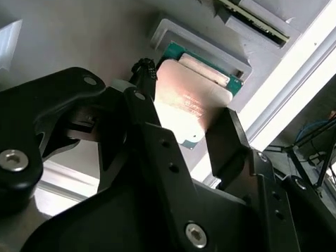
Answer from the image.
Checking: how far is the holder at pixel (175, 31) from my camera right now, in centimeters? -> 14.2 centimeters, roughly.
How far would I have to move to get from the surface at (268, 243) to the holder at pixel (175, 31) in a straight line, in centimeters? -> About 10.7 centimeters apart.
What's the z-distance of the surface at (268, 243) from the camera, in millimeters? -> Close to 75 millimeters.
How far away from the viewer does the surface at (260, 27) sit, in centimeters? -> It's roughly 13.1 centimeters from the lens.
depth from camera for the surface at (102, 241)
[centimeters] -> 6.2 centimeters.
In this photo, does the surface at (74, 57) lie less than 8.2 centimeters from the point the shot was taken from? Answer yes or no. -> no
